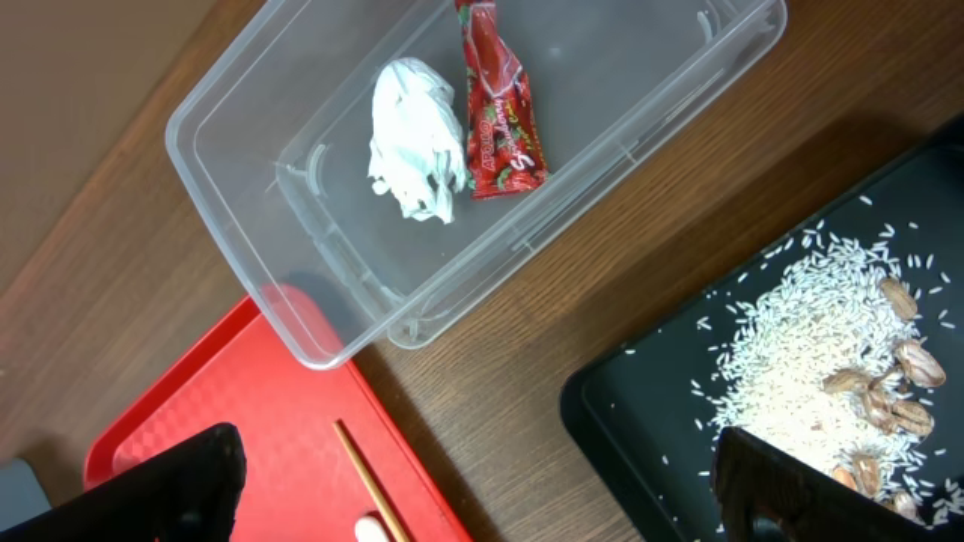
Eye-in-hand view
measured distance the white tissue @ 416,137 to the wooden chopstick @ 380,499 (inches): 10.1
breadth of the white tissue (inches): 2.4
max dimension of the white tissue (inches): 4.0
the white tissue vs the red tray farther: red tray
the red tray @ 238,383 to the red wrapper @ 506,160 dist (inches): 11.0
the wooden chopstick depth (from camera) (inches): 13.9
